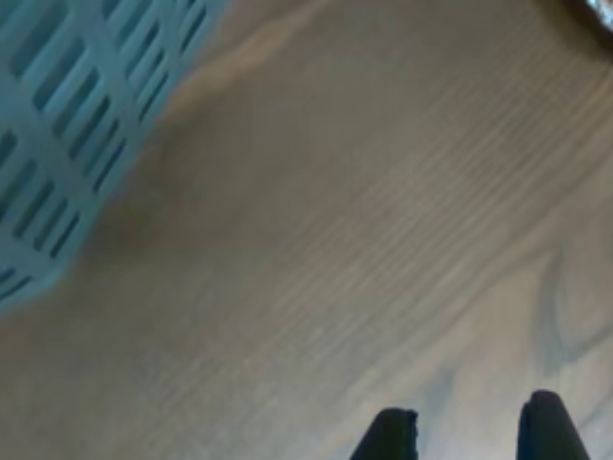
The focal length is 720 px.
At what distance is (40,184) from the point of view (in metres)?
0.261

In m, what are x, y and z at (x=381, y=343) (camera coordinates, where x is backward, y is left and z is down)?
(-0.349, -0.037, 0.055)

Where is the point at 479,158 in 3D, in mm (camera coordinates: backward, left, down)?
(-375, -93, -38)

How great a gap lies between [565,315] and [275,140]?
0.173 meters

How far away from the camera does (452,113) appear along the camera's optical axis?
0.382 metres

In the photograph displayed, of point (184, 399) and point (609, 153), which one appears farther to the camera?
point (609, 153)

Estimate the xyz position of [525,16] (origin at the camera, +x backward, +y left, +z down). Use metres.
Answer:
(-0.399, -0.127, -0.124)

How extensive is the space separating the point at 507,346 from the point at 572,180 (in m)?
0.098

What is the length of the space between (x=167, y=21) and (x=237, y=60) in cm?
10.1

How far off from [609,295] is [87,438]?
0.257 metres

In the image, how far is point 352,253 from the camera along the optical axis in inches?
14.20

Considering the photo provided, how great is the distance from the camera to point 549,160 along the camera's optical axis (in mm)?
375

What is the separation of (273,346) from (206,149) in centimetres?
10.5

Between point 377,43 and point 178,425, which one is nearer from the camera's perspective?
point 178,425

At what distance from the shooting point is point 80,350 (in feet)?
1.144

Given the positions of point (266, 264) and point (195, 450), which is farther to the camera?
point (266, 264)

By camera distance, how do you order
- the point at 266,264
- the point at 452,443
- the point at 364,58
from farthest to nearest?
the point at 364,58 → the point at 266,264 → the point at 452,443

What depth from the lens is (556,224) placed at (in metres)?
0.365

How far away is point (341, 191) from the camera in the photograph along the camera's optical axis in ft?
1.212

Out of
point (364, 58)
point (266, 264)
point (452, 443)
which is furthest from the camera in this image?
point (364, 58)

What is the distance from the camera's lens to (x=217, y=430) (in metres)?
0.339

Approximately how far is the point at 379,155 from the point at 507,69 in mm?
91

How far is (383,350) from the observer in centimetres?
34.8
